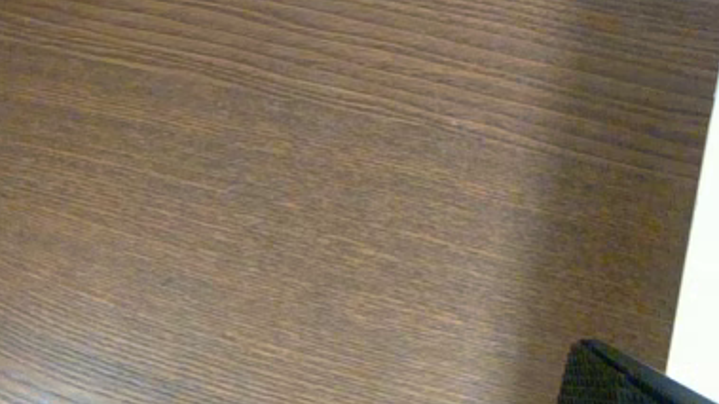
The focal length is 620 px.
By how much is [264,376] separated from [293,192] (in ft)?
0.256

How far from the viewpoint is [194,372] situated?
26.1 cm

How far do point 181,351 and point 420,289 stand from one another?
0.105 metres

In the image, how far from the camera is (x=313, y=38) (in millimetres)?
262

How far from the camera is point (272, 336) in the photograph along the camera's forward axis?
0.261m

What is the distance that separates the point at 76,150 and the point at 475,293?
18.3 cm

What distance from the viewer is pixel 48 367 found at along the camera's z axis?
0.263 m

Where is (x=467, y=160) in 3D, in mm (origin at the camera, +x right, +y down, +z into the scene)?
(43, -18, 260)

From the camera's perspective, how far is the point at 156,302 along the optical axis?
0.262 m

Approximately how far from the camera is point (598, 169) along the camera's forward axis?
0.851 feet

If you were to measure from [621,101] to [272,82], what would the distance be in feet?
0.466

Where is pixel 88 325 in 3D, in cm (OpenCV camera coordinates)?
(-12.0, 5.5, 26.3)

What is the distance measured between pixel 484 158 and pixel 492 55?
4.3 centimetres

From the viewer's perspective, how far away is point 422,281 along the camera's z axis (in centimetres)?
26.0

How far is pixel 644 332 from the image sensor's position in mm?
258

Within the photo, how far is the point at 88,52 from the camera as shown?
0.866 feet

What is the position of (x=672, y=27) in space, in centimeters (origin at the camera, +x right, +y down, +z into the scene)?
(12.4, -7.0, 25.9)

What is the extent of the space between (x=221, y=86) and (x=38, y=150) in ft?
0.295
